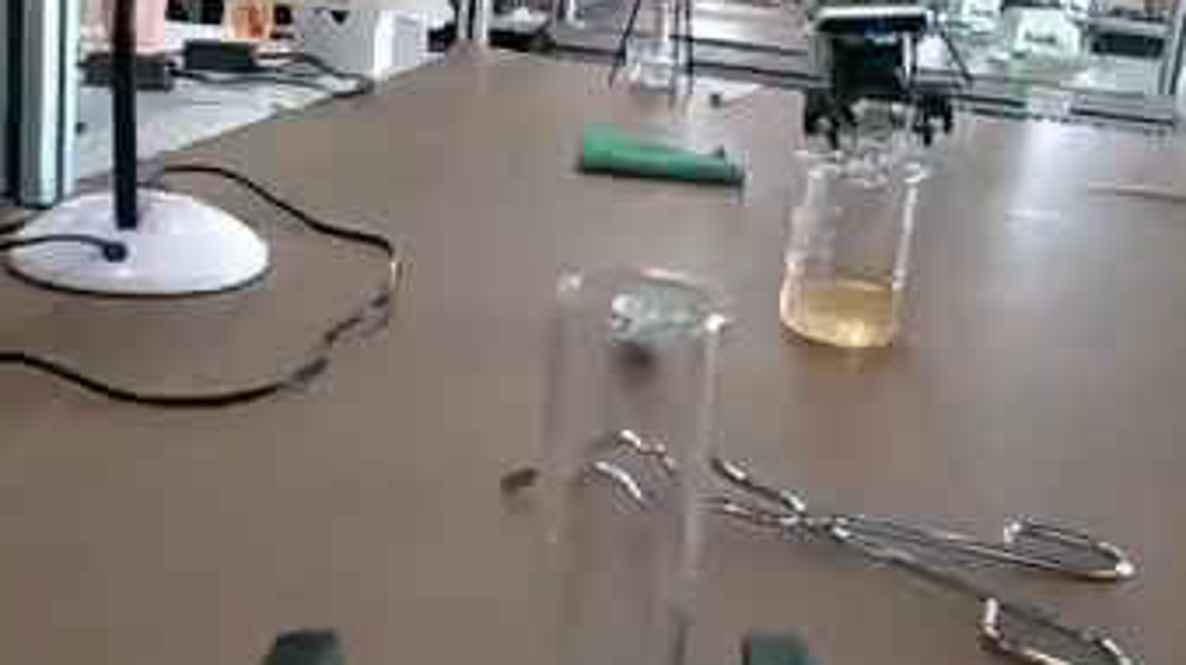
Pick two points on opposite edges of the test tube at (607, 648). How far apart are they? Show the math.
True size ≈ 1.5 cm
Edge pixels: (534, 641), (683, 657)
Apparent size = sqrt((683 - 534)^2 + (657 - 641)^2) = 150 px
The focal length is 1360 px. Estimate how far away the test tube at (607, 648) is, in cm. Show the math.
Depth = focal length * true size / apparent size = 1360 * 1.5 / 150 = 13.6 cm
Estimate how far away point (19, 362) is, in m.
0.586
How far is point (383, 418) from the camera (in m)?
0.578
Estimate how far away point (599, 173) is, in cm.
117.3
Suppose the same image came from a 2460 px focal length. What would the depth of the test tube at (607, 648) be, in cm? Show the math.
Depth = focal length * true size / apparent size = 2460 * 1.5 / 150 = 24.6 cm
